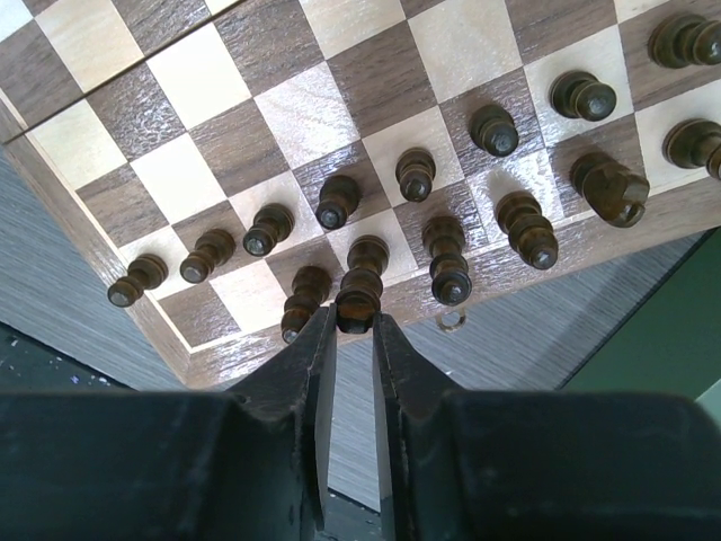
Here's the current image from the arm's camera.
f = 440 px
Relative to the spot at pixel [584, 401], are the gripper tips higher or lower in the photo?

higher

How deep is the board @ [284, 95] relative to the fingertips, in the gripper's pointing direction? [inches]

2.7 inches

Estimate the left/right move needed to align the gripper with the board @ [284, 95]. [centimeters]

2.6 centimeters left

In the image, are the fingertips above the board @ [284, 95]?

no

